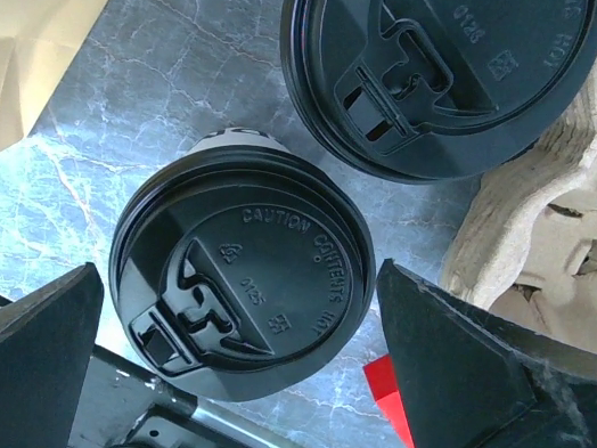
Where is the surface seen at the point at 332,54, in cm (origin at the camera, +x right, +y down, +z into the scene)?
(0.8, -4.4, 12.9)

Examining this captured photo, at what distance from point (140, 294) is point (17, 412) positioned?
2.18 inches

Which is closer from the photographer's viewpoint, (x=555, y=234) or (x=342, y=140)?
(x=342, y=140)

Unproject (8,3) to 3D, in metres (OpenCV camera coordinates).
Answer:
(-0.093, -0.071, 0.148)

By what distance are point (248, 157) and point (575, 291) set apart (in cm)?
21.6

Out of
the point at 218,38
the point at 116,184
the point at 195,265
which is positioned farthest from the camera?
the point at 116,184

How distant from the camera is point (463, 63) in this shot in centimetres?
13.9

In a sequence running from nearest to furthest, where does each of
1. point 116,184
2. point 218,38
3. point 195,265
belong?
point 195,265
point 218,38
point 116,184

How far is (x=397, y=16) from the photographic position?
131mm

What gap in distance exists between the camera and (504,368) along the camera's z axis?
3.24 inches

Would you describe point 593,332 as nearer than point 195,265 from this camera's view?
No

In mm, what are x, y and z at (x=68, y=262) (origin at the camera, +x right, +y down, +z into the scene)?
(-132, 22, 271)

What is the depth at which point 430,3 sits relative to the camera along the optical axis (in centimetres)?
13.2

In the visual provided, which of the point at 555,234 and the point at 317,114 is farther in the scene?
the point at 555,234

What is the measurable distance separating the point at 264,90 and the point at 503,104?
0.132 m

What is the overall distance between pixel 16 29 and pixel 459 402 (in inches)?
7.28

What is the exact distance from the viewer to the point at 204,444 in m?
0.327

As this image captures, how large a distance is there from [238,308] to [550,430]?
89mm

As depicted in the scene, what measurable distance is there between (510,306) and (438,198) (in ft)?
0.220

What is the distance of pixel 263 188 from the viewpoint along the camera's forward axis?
0.134 meters

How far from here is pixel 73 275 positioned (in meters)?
0.125

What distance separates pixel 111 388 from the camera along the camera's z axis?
0.307 metres

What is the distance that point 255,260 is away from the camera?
0.457 ft
